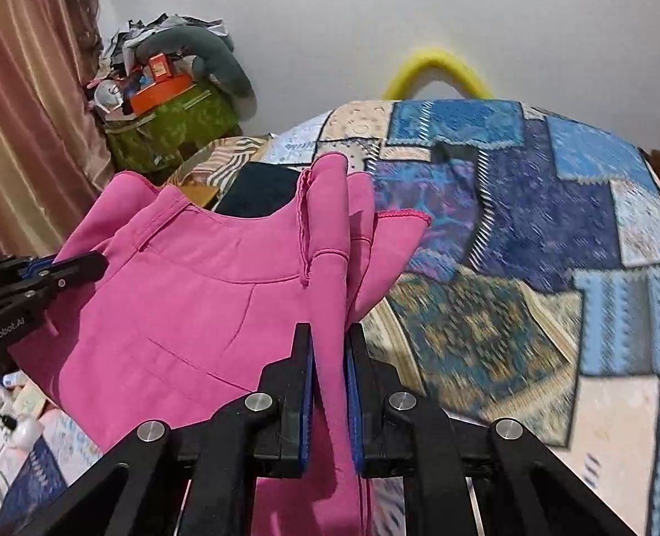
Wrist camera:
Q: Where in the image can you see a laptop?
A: I can't see the laptop here.
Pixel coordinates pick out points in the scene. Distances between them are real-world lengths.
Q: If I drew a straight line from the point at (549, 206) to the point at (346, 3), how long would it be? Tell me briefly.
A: ~1.163 meters
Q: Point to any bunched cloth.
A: (200, 305)
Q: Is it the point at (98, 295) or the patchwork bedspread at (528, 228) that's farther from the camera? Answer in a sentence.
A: I'd go with the patchwork bedspread at (528, 228).
